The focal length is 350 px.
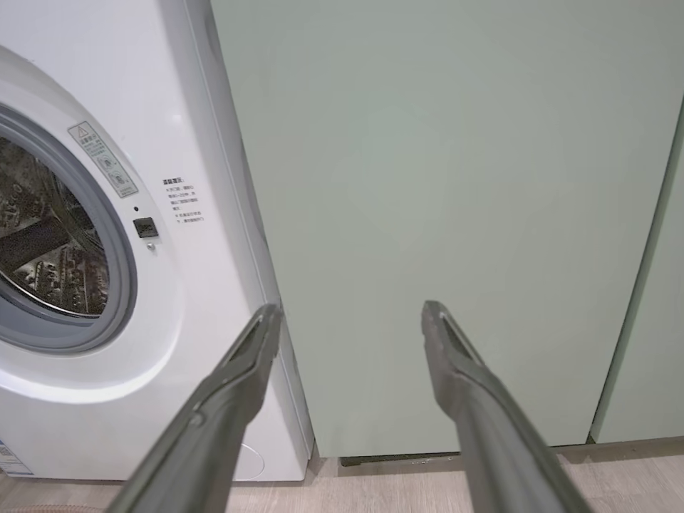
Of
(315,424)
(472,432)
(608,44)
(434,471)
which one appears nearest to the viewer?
(472,432)

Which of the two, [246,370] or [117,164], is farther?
[117,164]

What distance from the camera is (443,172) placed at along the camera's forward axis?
1.150 feet

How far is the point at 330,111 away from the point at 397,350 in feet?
0.988

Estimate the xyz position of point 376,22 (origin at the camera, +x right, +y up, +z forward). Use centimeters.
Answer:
(3.0, 20.2, 29.7)

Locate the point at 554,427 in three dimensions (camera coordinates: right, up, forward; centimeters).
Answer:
(32.2, -25.8, 51.0)

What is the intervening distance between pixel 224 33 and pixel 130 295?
0.338 meters

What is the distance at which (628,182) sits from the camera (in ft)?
1.140

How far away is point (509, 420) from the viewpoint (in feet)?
0.221

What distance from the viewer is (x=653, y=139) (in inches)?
12.93

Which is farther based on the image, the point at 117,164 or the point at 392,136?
the point at 117,164

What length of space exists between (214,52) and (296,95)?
8.8 cm

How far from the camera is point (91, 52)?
1.015 feet

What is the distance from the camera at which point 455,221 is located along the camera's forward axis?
373mm

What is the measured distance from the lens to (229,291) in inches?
16.43

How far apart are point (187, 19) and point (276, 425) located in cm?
52.0

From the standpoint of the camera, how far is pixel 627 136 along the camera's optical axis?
1.078ft
